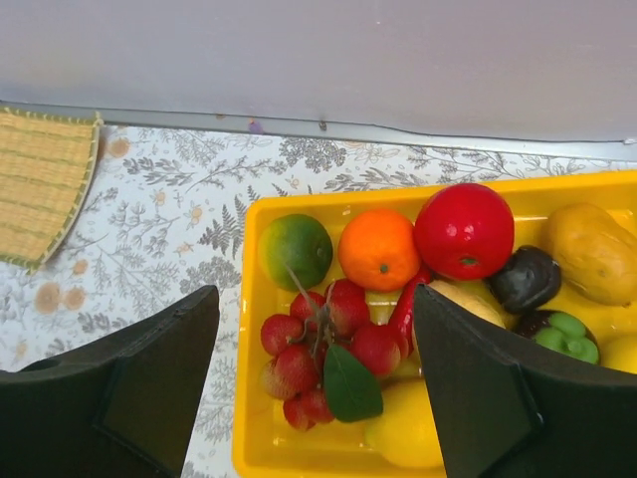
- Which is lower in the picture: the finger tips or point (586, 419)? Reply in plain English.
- Point (586, 419) is lower in the picture.
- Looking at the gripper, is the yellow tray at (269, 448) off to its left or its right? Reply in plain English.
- Left!
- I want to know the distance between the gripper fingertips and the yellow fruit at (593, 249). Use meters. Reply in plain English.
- Estimated at 0.265 meters.
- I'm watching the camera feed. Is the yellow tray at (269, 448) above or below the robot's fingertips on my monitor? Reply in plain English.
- In the camera image, the yellow tray at (269, 448) is below the robot's fingertips.
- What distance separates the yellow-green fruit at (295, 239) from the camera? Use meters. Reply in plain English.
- The camera is 0.350 meters from the yellow-green fruit at (295, 239).
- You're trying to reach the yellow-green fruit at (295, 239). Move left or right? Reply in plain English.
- Easy: left.
